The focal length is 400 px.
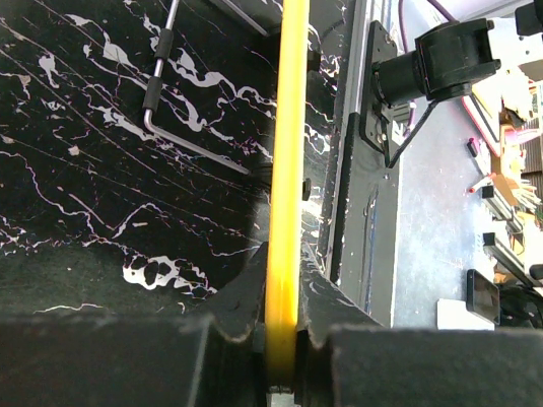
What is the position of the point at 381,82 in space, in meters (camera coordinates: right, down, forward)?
(0.150, -0.165, 0.532)

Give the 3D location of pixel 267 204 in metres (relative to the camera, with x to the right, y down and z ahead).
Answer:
(-0.004, 0.001, 0.379)

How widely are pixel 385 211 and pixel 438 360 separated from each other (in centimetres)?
52.0

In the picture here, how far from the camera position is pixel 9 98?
236 mm

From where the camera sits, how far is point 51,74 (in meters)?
0.254

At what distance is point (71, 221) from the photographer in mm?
253

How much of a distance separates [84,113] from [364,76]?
0.375 meters

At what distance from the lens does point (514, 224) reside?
38.08 inches

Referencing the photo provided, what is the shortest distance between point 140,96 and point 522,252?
3.504 ft

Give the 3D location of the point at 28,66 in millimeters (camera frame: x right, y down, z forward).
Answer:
(-149, -84, 246)

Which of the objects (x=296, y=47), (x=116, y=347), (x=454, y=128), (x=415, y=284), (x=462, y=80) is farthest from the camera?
(x=454, y=128)

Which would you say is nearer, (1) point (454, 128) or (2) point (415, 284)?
(2) point (415, 284)

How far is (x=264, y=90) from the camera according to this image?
15.56 inches

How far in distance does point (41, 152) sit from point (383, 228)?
407mm

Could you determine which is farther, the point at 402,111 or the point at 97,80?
the point at 402,111

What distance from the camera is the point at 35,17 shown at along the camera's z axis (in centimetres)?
25.1

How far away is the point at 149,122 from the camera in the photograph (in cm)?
29.7

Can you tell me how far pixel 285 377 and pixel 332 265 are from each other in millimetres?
375

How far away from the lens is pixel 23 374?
0.106ft

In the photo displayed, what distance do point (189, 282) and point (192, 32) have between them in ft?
0.687

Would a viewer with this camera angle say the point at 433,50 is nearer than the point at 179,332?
No

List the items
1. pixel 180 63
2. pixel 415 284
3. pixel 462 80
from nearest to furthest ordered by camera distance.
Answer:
1. pixel 180 63
2. pixel 462 80
3. pixel 415 284

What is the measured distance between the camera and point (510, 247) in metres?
0.971
